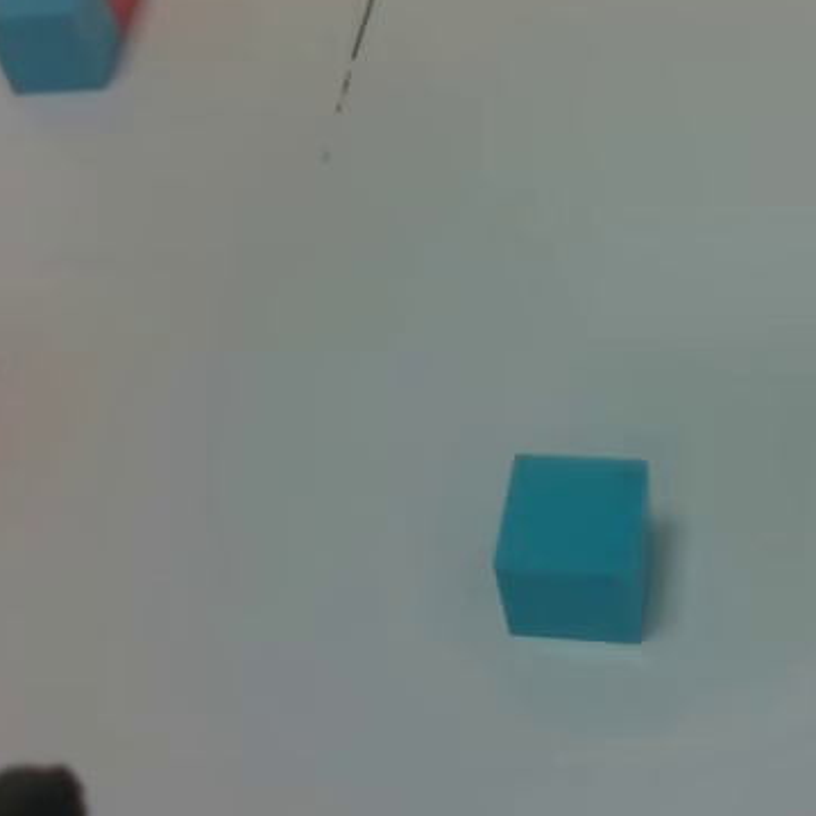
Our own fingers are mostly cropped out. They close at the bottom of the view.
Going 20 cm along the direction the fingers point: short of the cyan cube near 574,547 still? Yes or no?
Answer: Yes.
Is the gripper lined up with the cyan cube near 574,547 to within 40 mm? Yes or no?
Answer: No.
